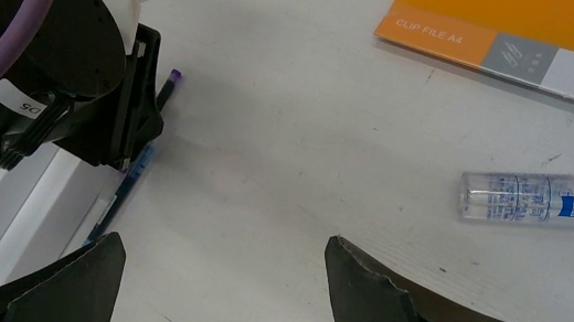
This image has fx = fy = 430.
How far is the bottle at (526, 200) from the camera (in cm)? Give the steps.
Physical size ~ 3.3 cm
Opposite edges: (526, 223), (528, 174)
Size in pixels = sqrt((528 - 526)**2 + (223 - 174)**2) = 49 px
Depth = focal length * physical size / size in pixels = 430 * 3.3 / 49 = 29.0 cm
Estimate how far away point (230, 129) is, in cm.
38.4
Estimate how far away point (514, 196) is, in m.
0.28
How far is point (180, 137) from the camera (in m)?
0.40
